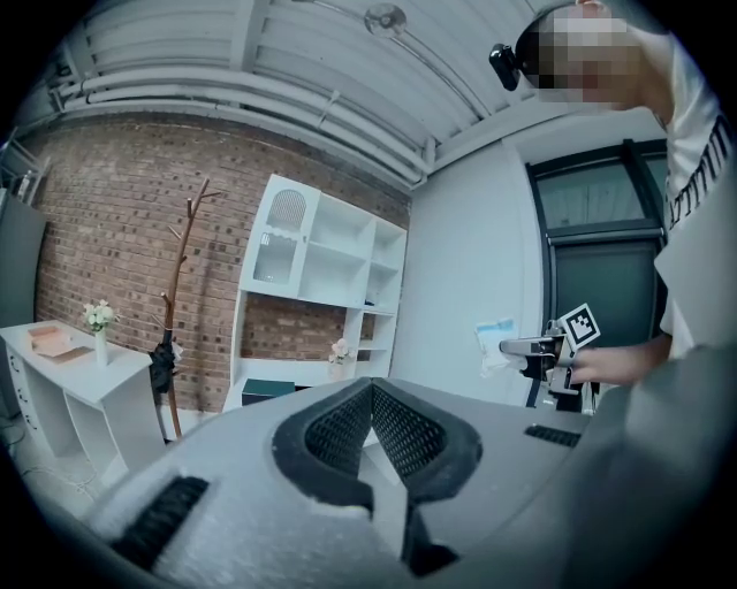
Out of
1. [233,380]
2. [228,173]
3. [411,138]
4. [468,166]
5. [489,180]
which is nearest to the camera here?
[233,380]

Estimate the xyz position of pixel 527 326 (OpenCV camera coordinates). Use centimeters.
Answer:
(90.5, 18.4, 77.9)

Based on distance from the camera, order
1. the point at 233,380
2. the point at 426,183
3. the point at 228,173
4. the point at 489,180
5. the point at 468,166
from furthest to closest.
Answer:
the point at 426,183
the point at 468,166
the point at 489,180
the point at 228,173
the point at 233,380

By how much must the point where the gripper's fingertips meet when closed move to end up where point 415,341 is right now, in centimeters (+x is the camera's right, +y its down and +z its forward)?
(40.4, 36.7, 137.9)

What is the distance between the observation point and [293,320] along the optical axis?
116.3 centimetres

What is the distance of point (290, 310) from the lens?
3.792 feet

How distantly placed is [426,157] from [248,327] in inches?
79.48

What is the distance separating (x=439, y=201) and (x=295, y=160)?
132.7cm

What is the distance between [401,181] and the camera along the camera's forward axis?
1.508 metres

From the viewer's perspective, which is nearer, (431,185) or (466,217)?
(466,217)

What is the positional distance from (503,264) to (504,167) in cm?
80.1

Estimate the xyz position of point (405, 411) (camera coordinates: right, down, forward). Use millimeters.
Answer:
(18, 58, 76)

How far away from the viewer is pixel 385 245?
1486mm

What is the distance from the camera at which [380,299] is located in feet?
4.373

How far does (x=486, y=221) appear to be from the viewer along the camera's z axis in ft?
3.579

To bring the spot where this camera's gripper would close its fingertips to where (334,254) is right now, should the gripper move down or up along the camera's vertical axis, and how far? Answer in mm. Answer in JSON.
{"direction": "up", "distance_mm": 305}

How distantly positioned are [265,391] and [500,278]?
1460mm

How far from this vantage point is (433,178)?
1580mm

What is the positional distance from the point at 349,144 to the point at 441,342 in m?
1.796

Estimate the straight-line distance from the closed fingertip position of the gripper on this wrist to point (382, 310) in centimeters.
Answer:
109.3

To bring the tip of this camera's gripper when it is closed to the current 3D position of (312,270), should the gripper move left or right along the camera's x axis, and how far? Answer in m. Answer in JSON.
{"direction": "left", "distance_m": 0.394}

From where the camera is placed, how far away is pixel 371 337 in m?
1.442

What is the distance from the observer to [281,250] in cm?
83.7

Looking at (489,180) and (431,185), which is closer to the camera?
(489,180)

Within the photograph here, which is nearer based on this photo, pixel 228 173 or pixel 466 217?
pixel 228 173

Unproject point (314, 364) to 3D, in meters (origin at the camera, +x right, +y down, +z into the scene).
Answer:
(-0.380, 0.498, 1.153)

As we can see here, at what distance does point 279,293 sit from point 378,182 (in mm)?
1452
